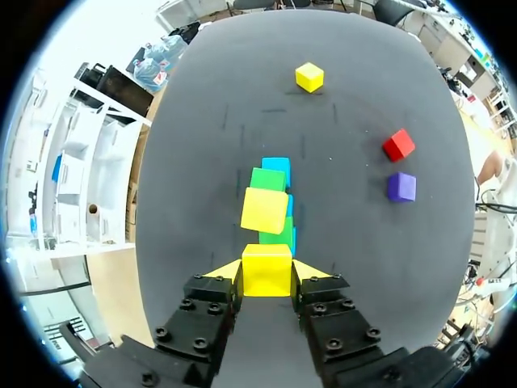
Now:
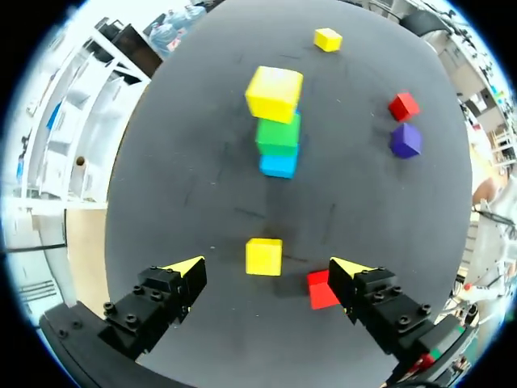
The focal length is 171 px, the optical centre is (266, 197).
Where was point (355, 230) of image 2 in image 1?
[354, 280]
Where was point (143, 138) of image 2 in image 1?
[154, 216]
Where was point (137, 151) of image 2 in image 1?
[153, 228]
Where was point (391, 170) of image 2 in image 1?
[387, 219]
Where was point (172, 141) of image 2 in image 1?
[183, 221]
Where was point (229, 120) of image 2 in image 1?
[229, 199]
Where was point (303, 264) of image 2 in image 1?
hidden
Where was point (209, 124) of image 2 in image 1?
[212, 205]
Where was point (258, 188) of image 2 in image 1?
hidden
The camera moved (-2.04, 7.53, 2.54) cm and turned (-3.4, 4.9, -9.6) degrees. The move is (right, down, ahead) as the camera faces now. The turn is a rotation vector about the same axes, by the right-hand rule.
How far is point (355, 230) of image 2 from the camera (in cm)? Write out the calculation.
In image 1: (354, 280)
Lens distortion: too large to triangulate
Estimated depth ≈ 16.8 cm
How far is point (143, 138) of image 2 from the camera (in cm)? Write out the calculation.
In image 1: (154, 216)
Lens distortion: too large to triangulate
Estimated depth ≈ 20.2 cm
